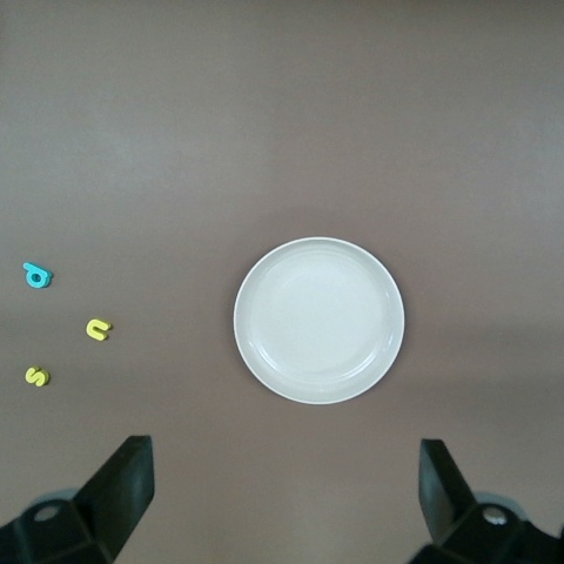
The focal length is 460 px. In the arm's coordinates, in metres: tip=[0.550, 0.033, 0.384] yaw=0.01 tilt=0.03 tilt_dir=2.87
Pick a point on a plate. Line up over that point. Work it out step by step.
Plate: at (319, 310)
Where the gripper would land: (316, 299)
Gap right in the picture ≈ 0.002 m
Gap up in the picture ≈ -0.014 m
Picture right, in the arm's axes = (cos(yaw), sin(yaw)) = (cos(0.01), sin(0.01)) = (1.000, 0.010)
Picture up, in the arm's axes = (-sin(yaw), cos(yaw)) = (-0.010, 1.000)
Move = gap right * picture right + gap up * picture up = 0.002 * (1.000, 0.010) + (-0.014) * (-0.010, 1.000) = (0.002, -0.014) m
Goal = tip + move = (0.550, 0.033) + (0.002, -0.014) = (0.552, 0.019) m
Length of the move = sqrt(0.002^2 + (-0.014)^2) = 0.014 m
Lined up before moving (within 0.02 m)? 0.014 < 0.02, so yes
